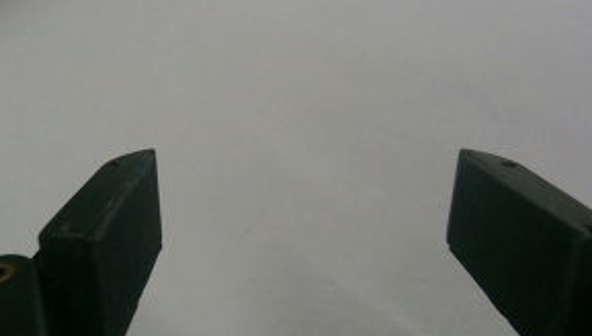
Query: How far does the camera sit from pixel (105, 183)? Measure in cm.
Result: Approximately 8 centimeters.
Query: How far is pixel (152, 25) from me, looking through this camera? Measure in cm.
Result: 26 centimeters.
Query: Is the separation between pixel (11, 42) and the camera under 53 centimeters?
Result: Yes.
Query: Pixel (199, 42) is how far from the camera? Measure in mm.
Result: Somewhere near 245 millimeters.
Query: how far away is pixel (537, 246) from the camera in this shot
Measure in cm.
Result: I'd say 8 centimeters.
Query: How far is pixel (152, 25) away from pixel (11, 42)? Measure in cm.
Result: Close to 9 centimeters.
